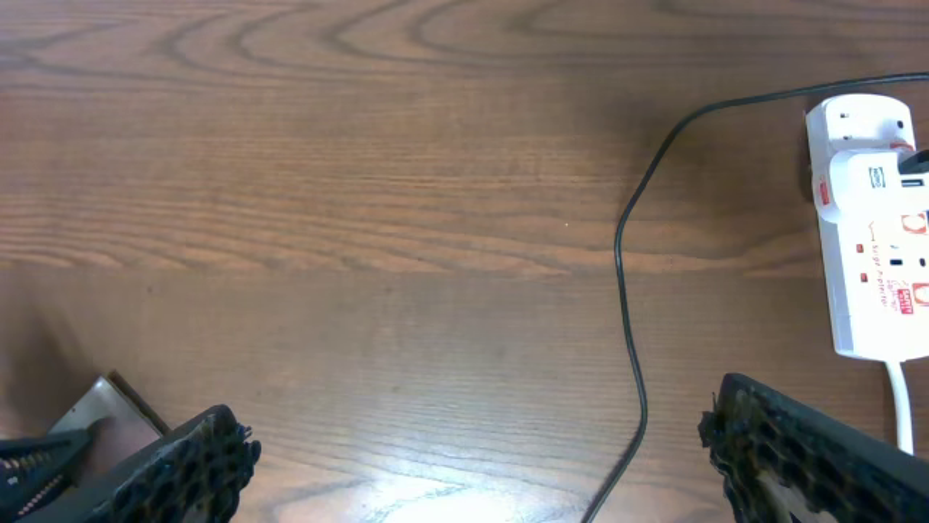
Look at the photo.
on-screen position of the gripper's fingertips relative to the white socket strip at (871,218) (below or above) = below
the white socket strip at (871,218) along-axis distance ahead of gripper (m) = 0.247
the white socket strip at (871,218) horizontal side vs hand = right
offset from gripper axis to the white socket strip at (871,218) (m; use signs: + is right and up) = (0.294, -0.041)
